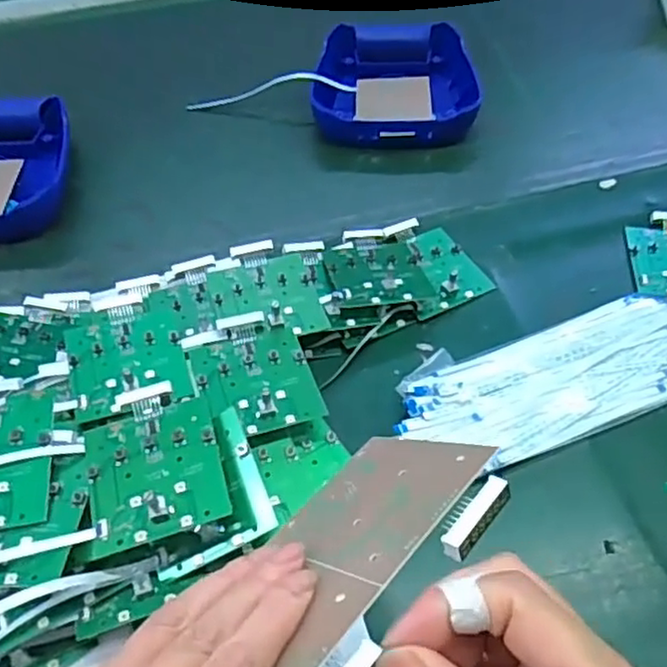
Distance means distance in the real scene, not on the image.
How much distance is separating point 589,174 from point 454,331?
248 millimetres

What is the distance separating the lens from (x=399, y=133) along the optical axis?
26.03 inches

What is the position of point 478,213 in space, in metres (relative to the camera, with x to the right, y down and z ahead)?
(0.130, -0.108, 0.597)

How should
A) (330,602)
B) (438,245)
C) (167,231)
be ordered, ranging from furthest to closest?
(167,231)
(438,245)
(330,602)

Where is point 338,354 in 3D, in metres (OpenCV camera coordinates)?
(0.004, 0.016, 0.505)

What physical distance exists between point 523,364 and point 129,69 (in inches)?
25.78

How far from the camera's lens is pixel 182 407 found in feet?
1.336

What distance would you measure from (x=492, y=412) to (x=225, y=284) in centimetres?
21.8

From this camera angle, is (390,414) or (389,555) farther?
(390,414)

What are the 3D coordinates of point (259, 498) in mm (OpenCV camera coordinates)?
(-44, 97, 392)

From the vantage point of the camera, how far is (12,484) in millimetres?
376

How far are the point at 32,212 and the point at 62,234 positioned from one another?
31 millimetres

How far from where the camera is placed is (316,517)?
28.3cm

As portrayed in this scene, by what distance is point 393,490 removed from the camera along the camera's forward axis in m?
0.275

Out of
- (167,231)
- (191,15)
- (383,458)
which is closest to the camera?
(383,458)

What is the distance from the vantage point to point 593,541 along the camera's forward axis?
412 millimetres

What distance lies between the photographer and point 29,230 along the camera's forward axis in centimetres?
60.8

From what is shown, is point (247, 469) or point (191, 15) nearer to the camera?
point (247, 469)

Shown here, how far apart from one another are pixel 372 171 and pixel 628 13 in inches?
18.51

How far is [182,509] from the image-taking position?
0.365 meters

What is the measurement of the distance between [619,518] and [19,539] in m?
0.356

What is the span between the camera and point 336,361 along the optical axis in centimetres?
49.9

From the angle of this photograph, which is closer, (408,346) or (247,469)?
(247,469)
